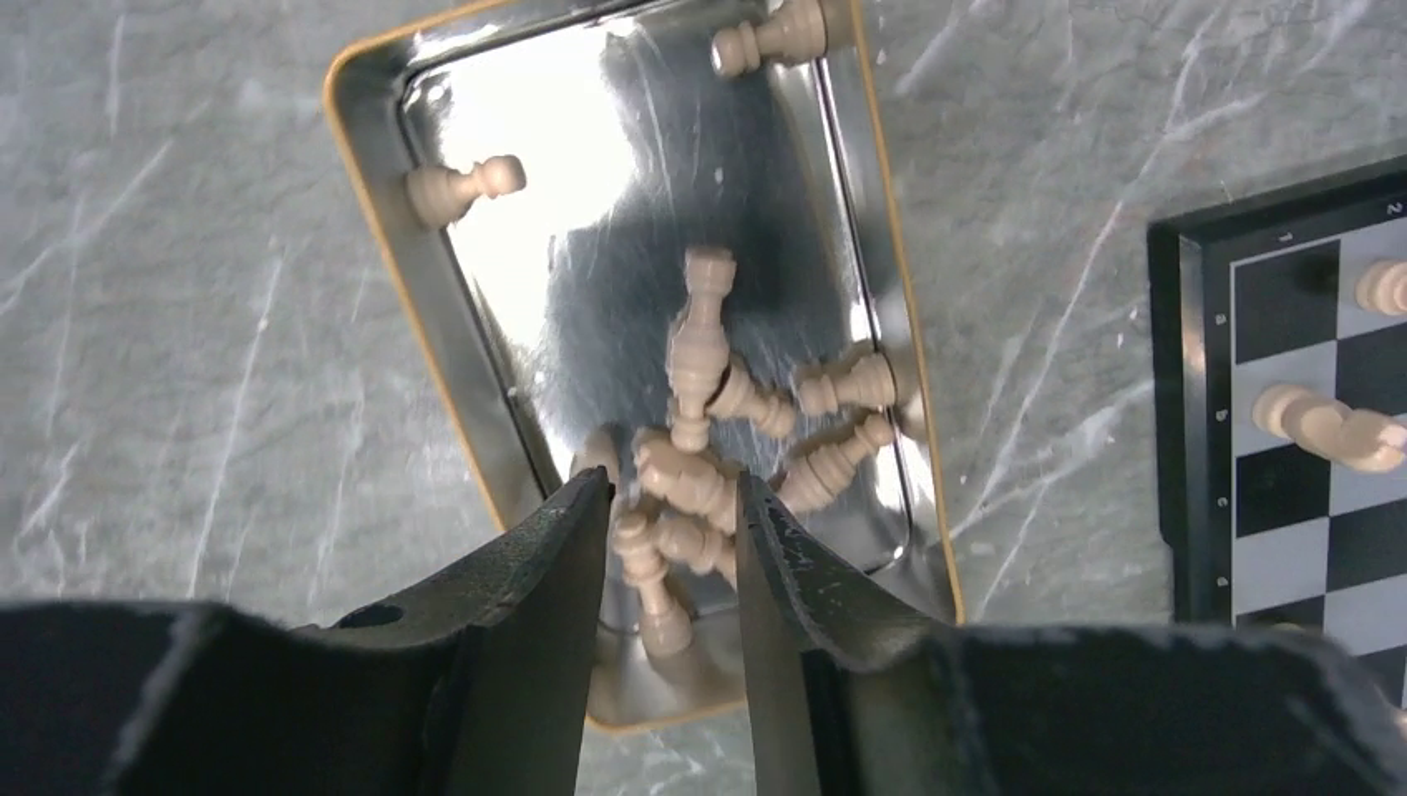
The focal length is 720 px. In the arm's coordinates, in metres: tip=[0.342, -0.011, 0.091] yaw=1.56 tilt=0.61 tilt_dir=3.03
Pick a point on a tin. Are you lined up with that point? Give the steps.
Tin: at (550, 135)
Where the gripper would land, going straight down: (666, 390)
Offset right in the picture ≈ -0.032 m
Offset up in the picture ≈ 0.074 m
Picture right, in the arm's axes = (cos(yaw), sin(yaw)) = (cos(1.56), sin(1.56)) = (0.011, 1.000)
Picture up, in the arm's axes = (-sin(yaw), cos(yaw)) = (-1.000, 0.011)
Move = offset right * picture right + offset up * picture up = -0.032 * (0.011, 1.000) + 0.074 * (-1.000, 0.011) = (-0.074, -0.031) m
New position = tip + move = (0.342, -0.011) + (-0.074, -0.031) = (0.268, -0.042) m
Length of the move = sqrt((-0.074)^2 + (-0.031)^2) = 0.080 m
Lined up (within 0.02 m)? 0.080 >= 0.02, so no
